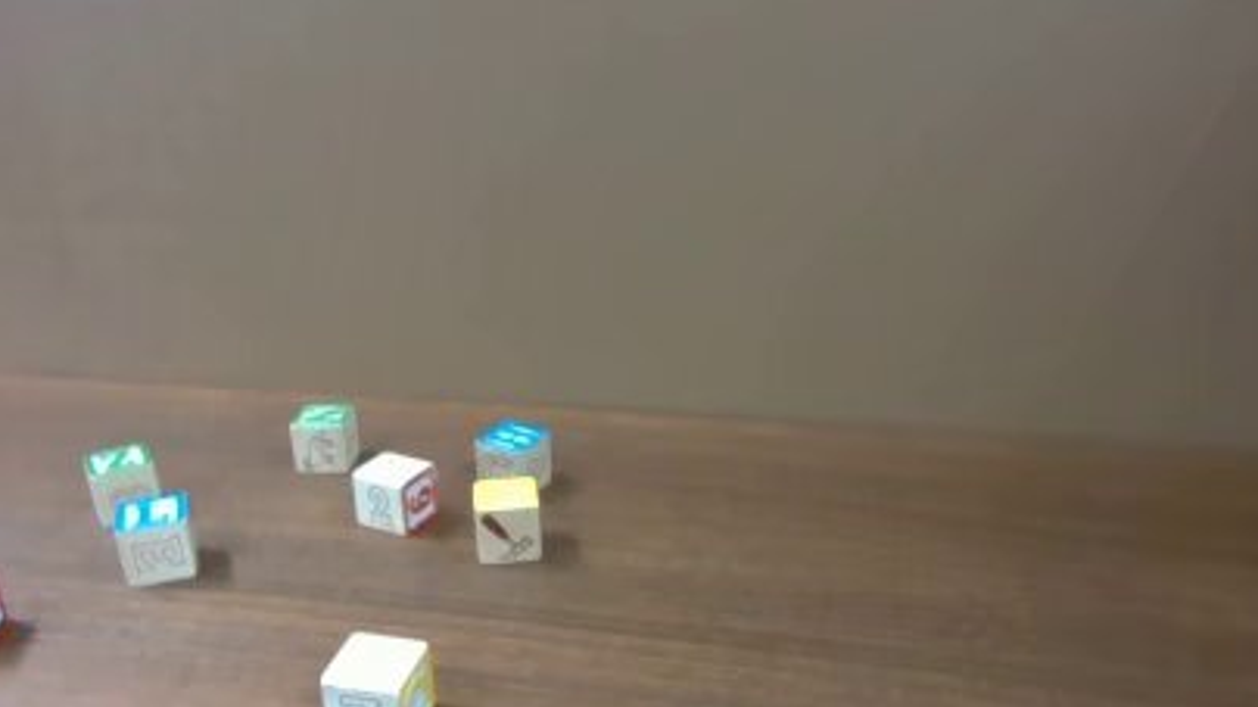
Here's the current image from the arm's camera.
Tell me the width of the airplane cube located at (393, 481) in the real world. In m, please. Format: JSON
=> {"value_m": 0.040}
